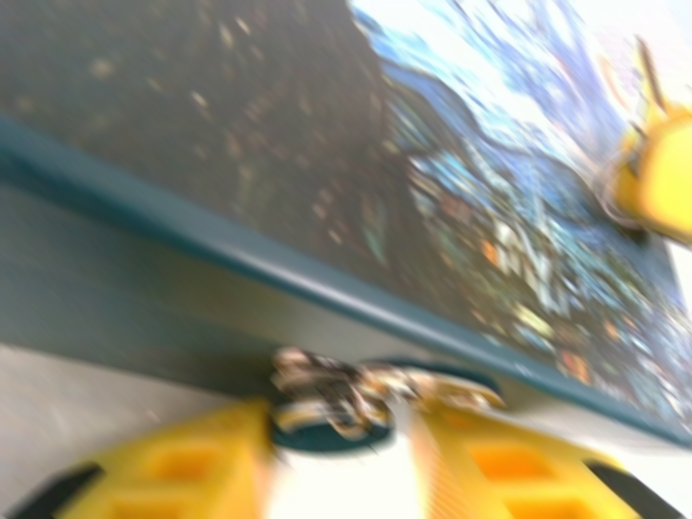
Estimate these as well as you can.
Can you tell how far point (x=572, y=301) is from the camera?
It's 67 mm away.
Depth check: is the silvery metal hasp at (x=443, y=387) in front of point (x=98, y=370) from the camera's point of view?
Yes
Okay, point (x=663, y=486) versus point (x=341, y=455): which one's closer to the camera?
Pretty sure it's point (x=341, y=455).
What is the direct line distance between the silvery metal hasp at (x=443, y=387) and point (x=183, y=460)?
I'd say 46 mm.
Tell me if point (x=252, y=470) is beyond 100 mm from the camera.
No
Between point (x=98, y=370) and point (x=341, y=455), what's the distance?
Just about 53 mm.
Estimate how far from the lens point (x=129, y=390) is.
It's 91 mm away.
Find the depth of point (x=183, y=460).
Around 71 mm.
